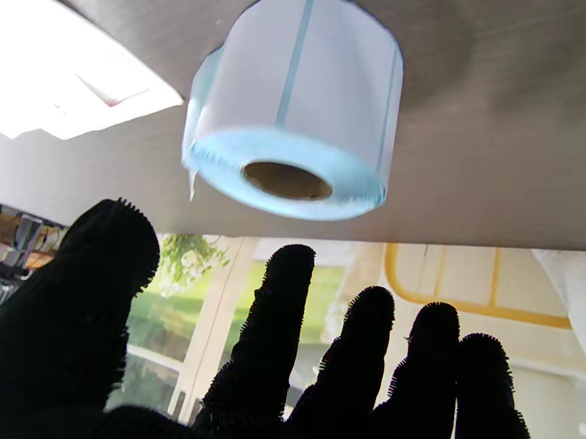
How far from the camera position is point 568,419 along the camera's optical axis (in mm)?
228

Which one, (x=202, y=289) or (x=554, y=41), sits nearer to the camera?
(x=554, y=41)

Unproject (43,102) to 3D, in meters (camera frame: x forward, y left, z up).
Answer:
(0.262, 0.187, 0.088)

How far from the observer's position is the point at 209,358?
46.2cm

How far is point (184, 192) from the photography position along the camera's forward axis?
1.341 feet

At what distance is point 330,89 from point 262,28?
0.037 meters

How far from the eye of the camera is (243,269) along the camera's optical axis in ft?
1.617

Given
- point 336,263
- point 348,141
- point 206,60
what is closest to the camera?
point 348,141

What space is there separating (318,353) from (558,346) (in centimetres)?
22.0

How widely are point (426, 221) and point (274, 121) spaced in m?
0.237

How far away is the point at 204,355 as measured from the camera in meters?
0.471

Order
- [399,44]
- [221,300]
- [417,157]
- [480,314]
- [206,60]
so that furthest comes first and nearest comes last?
[221,300]
[480,314]
[417,157]
[206,60]
[399,44]

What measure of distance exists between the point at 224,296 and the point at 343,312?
203mm

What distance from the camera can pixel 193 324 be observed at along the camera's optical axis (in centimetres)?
51.1

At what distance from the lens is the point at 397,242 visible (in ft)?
1.222

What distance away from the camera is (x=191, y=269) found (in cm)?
56.7

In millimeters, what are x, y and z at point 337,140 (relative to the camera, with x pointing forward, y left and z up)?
(111, -15, 26)

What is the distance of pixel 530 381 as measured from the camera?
0.825ft

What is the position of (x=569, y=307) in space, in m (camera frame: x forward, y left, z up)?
(0.262, -0.230, -0.073)

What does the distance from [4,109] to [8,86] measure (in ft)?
0.178

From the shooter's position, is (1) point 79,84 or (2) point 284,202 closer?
(2) point 284,202

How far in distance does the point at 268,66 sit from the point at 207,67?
2.70 inches

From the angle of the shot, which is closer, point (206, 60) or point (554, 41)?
point (554, 41)
